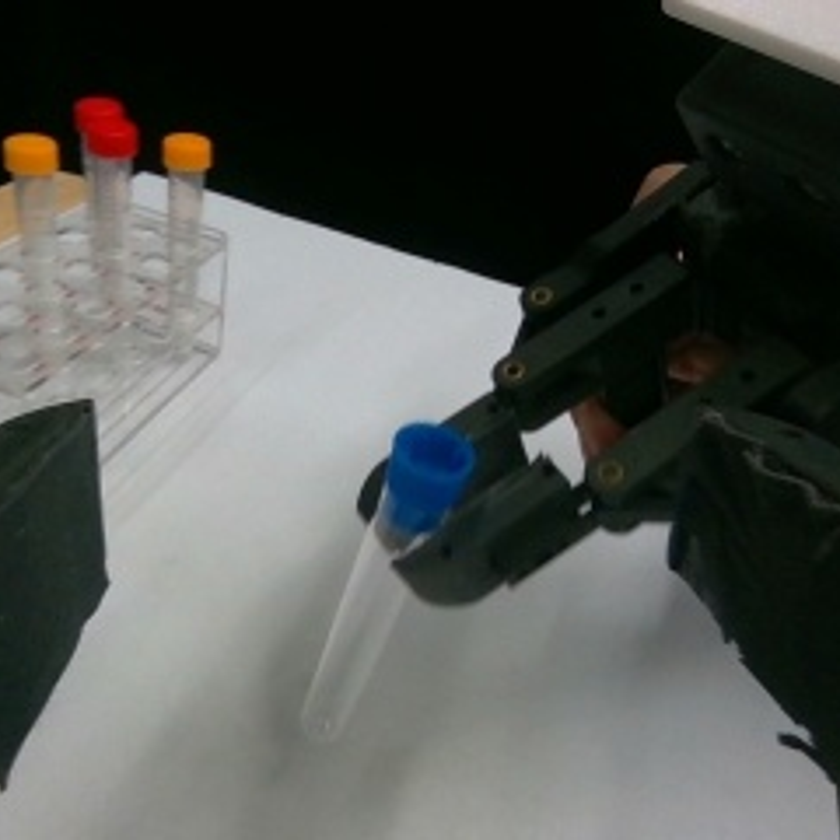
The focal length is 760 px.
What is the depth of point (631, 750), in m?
0.267
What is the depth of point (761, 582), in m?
0.077
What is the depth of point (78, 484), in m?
0.097
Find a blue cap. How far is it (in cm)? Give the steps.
Pixel: (428, 470)
Edge pixels: (407, 530), (443, 423)
Size in pixels = √((443 - 407)² + (530 - 423)²) = 113 px
Actual size ≈ 2.3 cm
Depth = focal length · actual size / size in pixels = 760 · 2.3 / 113 = 15.5 cm
